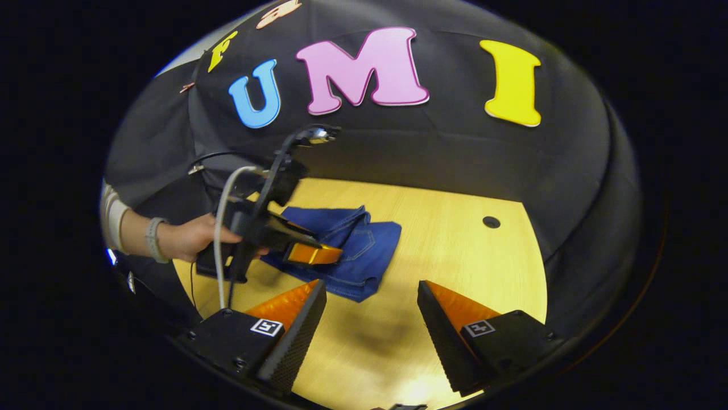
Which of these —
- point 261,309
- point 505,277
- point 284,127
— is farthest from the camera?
point 284,127

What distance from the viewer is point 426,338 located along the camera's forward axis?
22.2cm

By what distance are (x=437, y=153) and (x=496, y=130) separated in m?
0.194

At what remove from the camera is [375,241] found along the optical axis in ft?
1.177

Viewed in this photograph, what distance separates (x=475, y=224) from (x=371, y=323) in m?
0.381

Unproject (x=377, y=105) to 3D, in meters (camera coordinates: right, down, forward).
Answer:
(0.032, -0.315, 0.413)

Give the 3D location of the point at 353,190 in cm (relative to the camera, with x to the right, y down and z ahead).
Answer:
(-4.3, -7.8, 65.3)

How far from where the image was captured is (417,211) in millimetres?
511

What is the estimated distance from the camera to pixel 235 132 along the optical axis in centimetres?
65.3

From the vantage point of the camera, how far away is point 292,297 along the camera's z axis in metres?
0.110

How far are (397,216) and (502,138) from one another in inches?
15.36

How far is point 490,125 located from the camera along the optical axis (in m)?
0.335

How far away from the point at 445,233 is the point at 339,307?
0.314 metres

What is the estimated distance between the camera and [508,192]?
45.5 centimetres

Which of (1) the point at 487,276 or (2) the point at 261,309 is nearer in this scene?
(2) the point at 261,309

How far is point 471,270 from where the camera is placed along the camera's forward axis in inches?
12.77

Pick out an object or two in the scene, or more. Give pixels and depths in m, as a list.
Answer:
- pale wooden table (483, 267): 0.319 m

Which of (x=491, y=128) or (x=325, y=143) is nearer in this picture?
(x=491, y=128)
